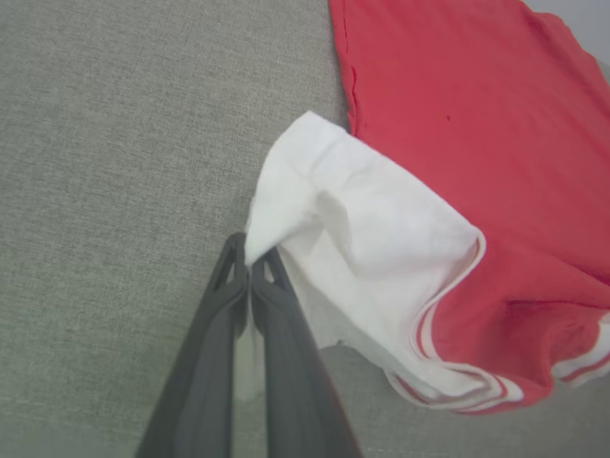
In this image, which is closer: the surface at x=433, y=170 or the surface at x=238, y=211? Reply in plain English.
Comparing the surface at x=433, y=170 and the surface at x=238, y=211, the smaller distance from the camera belongs to the surface at x=238, y=211.
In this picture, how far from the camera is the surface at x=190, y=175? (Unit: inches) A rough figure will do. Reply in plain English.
The surface at x=190, y=175 appears at a camera distance of 6 inches.
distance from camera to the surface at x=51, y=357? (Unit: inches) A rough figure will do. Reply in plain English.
Relative to the camera, the surface at x=51, y=357 sits at a depth of 4 inches.
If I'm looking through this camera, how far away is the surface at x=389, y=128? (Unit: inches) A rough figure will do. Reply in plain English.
The image puts the surface at x=389, y=128 at a depth of 8 inches.
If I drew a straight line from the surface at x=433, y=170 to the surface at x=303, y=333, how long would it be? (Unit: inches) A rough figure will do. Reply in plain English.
The Euclidean distance from the surface at x=433, y=170 to the surface at x=303, y=333 measures 7 inches.
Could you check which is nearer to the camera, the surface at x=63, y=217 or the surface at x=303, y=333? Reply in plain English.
From the camera's viewpoint, the closer of the surface at x=63, y=217 and the surface at x=303, y=333 is the surface at x=303, y=333.
